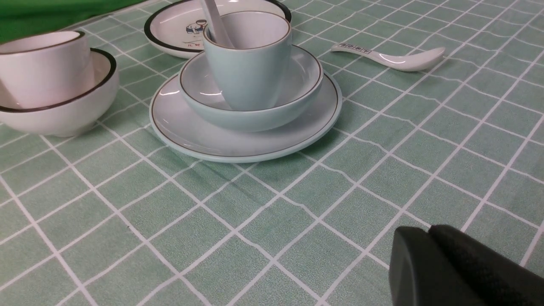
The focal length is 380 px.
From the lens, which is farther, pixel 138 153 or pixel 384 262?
pixel 138 153

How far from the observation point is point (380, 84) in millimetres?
413

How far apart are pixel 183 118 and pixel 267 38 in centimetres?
10.4

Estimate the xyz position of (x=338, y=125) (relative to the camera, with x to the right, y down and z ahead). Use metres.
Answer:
(0.062, -0.031, 0.363)

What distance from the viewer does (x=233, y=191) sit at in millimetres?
303

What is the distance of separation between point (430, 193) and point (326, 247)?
9.6 centimetres

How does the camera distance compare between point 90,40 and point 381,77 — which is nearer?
point 381,77

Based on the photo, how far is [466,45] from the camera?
0.470m

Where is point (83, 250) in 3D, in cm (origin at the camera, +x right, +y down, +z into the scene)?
(-13.2, 6.4, 26.7)

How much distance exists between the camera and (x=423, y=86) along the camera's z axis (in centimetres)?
40.5

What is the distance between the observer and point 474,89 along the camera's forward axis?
0.397 metres

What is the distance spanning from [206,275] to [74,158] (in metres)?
0.177

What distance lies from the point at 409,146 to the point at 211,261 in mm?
194

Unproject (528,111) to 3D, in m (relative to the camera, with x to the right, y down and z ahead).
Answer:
(0.241, -0.043, 0.364)

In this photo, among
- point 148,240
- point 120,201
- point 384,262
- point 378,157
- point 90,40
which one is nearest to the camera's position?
point 384,262

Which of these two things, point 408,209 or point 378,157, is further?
point 378,157

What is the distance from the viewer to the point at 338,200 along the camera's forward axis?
0.955 feet

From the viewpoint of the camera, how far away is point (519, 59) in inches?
17.29

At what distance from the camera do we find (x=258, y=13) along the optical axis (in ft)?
1.112

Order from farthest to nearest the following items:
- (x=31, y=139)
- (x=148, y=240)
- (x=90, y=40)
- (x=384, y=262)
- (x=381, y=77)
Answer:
1. (x=90, y=40)
2. (x=381, y=77)
3. (x=31, y=139)
4. (x=148, y=240)
5. (x=384, y=262)

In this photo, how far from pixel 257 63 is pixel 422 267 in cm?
23.6

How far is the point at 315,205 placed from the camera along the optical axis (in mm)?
289

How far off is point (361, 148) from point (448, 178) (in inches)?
2.85
